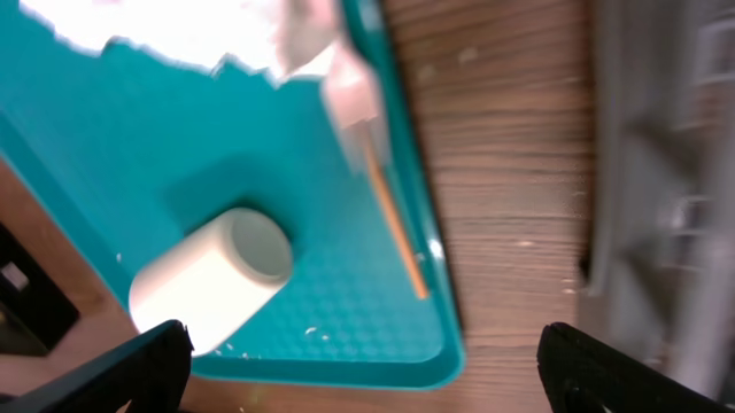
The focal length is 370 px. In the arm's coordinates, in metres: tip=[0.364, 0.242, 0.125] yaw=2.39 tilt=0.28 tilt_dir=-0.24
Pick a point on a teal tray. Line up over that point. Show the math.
Teal tray: pixel (146, 143)
Going straight down, the gripper lands at: (423, 145)
Gap right in the picture: about -0.182 m
Gap up in the picture: about -0.019 m
Picture right, in the arm's axes = (cos(yaw), sin(yaw)) = (cos(2.39), sin(2.39)) = (-0.731, 0.683)
Picture up, in the arm's axes = (-sin(yaw), cos(yaw)) = (-0.683, -0.731)
Move = gap right * picture right + gap up * picture up = -0.182 * (-0.731, 0.683) + (-0.019) * (-0.683, -0.731) = (0.146, -0.110) m
New position = tip + move = (0.364, 0.242) + (0.146, -0.110) = (0.510, 0.132) m
Distance to move = sqrt(0.146^2 + (-0.110)^2) = 0.183 m
Lined up already (within 0.02 m)? 0.183 >= 0.02, so no
